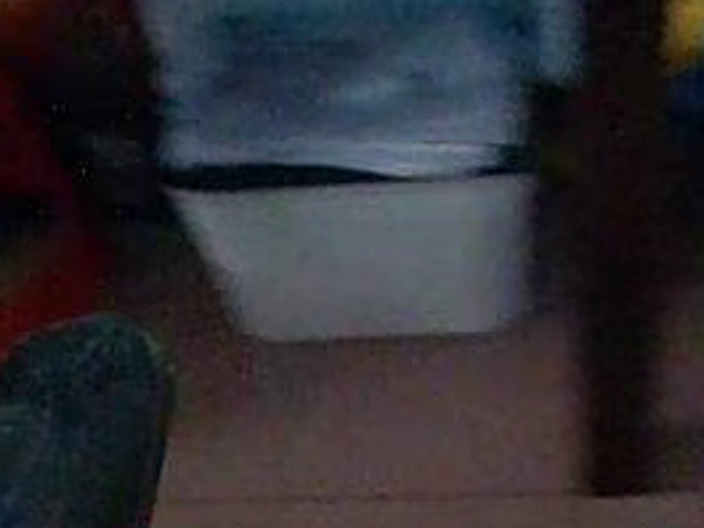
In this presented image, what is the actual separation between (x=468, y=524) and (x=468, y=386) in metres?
0.16

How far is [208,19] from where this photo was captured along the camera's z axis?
3.491ft

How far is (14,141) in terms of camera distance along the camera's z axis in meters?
1.07

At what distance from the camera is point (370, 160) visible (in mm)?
893

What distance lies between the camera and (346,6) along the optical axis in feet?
3.37

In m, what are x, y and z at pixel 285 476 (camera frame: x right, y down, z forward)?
(-0.058, 0.190, 0.957)

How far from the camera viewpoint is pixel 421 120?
895 mm

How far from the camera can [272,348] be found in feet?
3.56

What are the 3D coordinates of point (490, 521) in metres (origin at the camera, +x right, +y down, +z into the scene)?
(0.116, 0.216, 0.883)

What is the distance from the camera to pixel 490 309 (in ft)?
3.33

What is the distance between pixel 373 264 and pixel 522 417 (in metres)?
0.19

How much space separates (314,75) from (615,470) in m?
0.43

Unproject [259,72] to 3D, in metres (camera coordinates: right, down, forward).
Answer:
(-0.080, -0.168, 0.980)

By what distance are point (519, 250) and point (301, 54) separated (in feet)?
0.87

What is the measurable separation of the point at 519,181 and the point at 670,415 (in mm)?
250

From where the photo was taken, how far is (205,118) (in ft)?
3.09

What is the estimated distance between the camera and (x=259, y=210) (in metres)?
0.95
